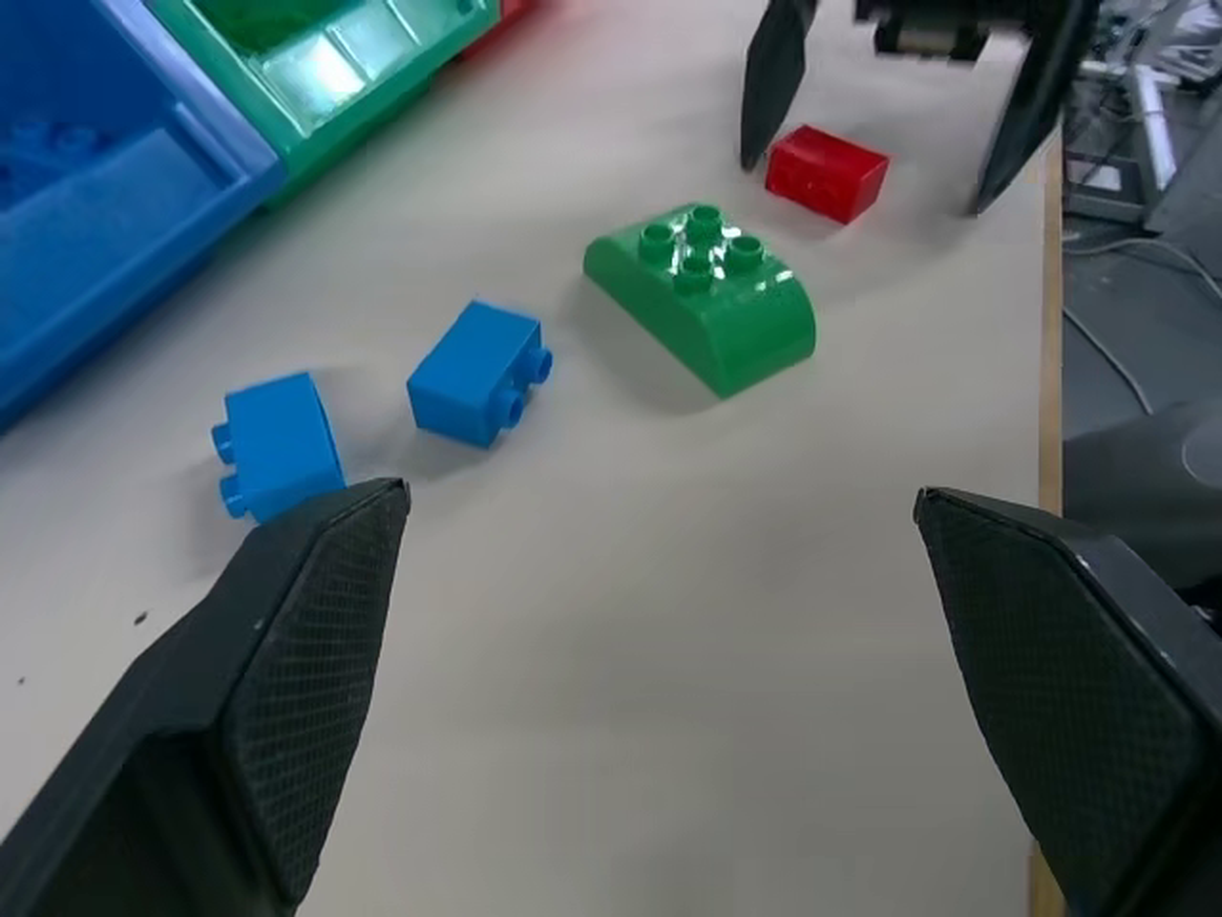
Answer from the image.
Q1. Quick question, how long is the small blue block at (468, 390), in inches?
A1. 1.4

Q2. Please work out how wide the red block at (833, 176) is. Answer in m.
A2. 0.036

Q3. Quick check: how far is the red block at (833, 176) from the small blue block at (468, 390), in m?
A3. 0.138

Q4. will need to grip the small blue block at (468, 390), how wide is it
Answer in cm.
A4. 2.5

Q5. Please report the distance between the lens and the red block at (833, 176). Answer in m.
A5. 0.231

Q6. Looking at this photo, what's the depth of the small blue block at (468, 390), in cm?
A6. 17.0

